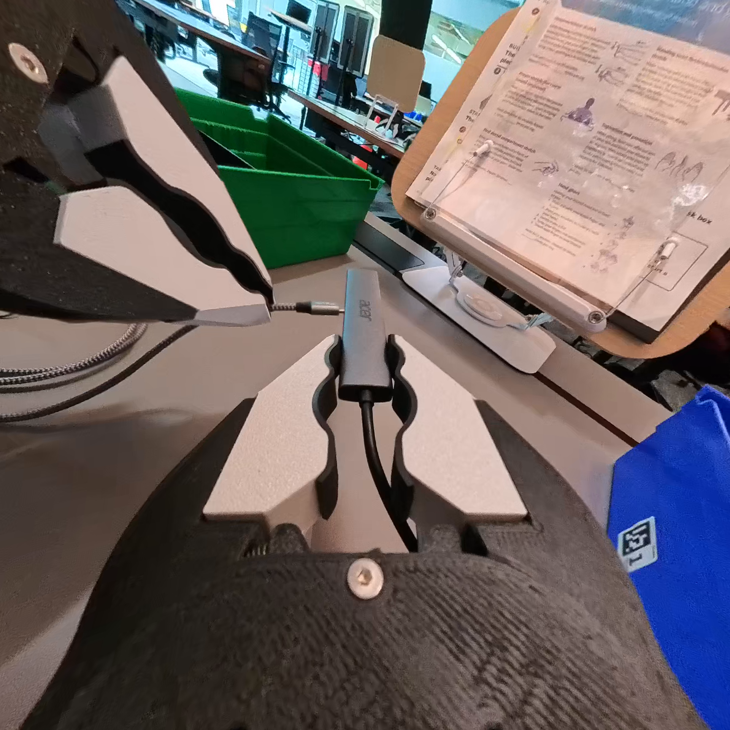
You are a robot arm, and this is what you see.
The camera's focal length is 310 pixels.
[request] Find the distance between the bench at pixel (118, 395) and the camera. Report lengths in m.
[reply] around 0.180 meters
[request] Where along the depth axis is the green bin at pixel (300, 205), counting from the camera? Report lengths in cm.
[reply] around 29.7 centimeters
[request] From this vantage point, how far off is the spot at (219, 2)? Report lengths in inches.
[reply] around 164.9 inches
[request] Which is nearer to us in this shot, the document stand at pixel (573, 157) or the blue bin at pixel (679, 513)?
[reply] the blue bin
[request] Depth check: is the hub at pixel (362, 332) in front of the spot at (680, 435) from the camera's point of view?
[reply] yes
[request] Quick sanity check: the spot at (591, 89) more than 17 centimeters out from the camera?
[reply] yes
